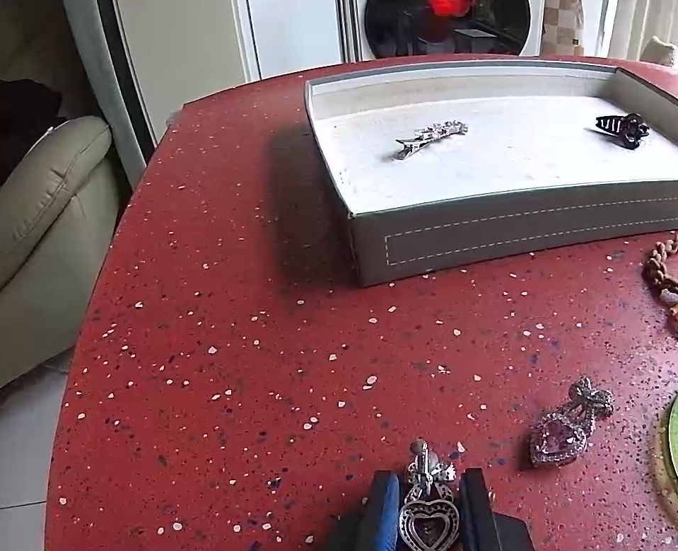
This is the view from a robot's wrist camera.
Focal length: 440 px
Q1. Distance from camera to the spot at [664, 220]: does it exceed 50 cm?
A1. nope

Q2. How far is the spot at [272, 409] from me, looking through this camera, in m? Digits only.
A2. 0.153

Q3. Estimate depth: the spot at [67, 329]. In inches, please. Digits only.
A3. 33.3

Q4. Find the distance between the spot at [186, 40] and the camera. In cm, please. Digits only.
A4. 84.2

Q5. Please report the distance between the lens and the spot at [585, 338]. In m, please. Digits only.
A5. 0.148

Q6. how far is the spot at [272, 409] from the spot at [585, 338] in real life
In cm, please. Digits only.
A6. 12.3

